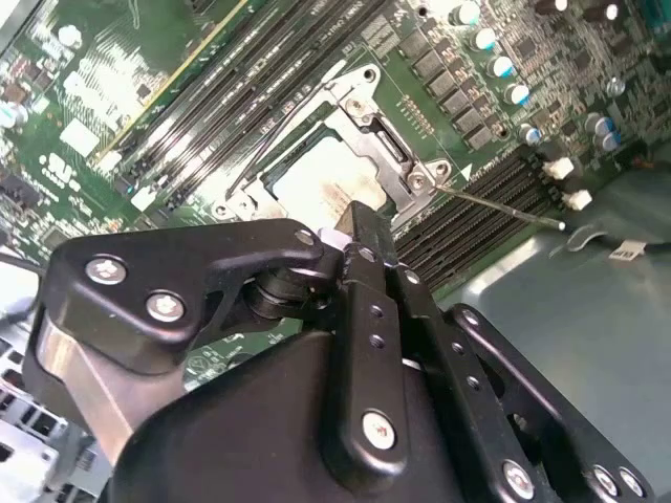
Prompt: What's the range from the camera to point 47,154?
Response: About 19.2 cm.

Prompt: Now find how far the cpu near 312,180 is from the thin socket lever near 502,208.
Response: About 9.7 cm.

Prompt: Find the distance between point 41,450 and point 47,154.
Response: About 13.2 cm.

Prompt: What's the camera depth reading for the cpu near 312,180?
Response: About 19.5 cm.

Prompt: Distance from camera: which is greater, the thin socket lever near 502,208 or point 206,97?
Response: The thin socket lever near 502,208.

